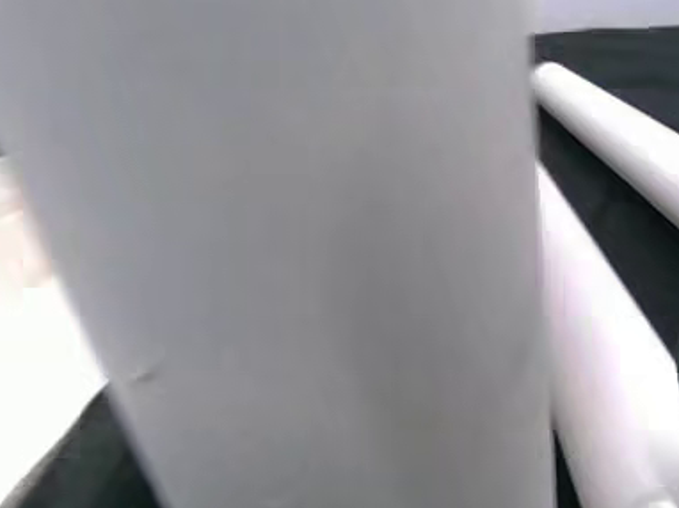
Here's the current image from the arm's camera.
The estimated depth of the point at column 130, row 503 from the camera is 6.1cm.
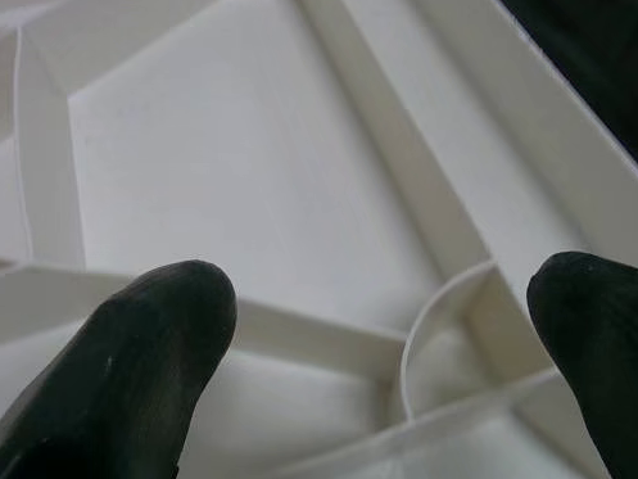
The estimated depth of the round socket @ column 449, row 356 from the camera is 15.4cm.
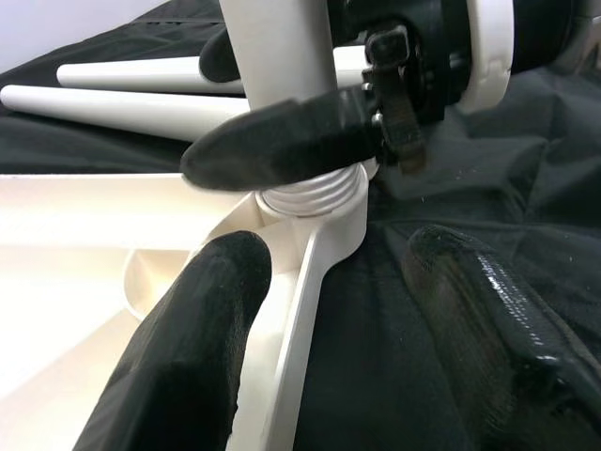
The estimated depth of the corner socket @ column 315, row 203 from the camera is 17.2cm.
